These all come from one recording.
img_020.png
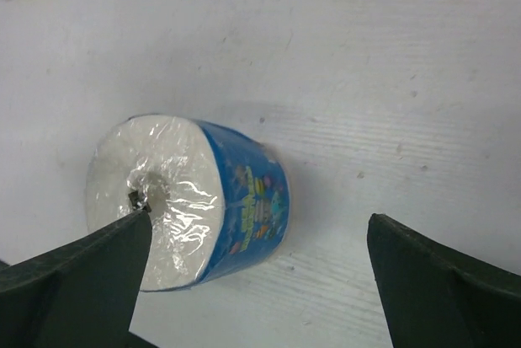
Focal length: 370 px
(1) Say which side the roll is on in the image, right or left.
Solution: left
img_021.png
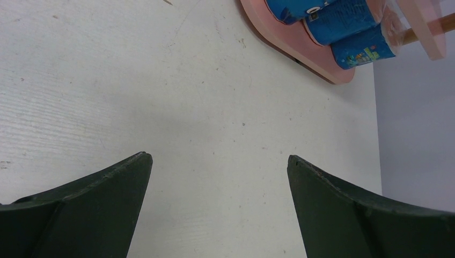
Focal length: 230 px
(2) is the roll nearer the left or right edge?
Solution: right
